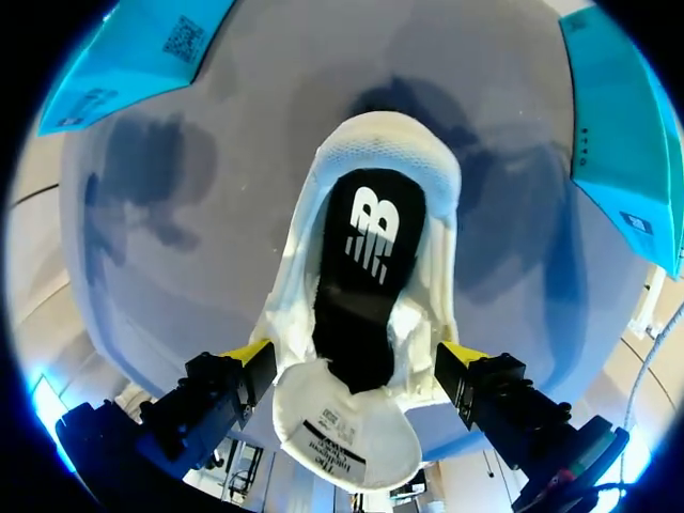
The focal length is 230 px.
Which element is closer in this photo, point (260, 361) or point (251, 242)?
point (260, 361)

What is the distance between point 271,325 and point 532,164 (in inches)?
9.90

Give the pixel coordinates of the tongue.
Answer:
(342, 422)

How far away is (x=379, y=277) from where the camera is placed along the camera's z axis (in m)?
0.144

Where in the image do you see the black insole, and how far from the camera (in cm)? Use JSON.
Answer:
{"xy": [369, 268], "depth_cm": 14.4}

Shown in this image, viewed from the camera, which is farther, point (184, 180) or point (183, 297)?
point (183, 297)

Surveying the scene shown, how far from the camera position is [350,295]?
152 mm

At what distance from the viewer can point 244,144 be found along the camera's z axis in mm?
151

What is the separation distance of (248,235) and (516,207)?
24.6 cm

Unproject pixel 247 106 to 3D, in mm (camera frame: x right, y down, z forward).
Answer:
(-91, -131, 138)

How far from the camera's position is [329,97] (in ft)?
0.456

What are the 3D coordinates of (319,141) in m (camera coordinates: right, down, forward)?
(-0.029, -0.093, 0.153)

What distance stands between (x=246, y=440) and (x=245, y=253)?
1.515ft

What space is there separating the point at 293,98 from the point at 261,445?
59.5 cm

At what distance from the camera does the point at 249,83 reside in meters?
0.129

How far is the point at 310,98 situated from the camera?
13.9 centimetres

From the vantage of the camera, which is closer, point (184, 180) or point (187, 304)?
point (184, 180)

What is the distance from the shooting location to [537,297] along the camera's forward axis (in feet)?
0.670

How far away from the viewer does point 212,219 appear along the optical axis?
174mm
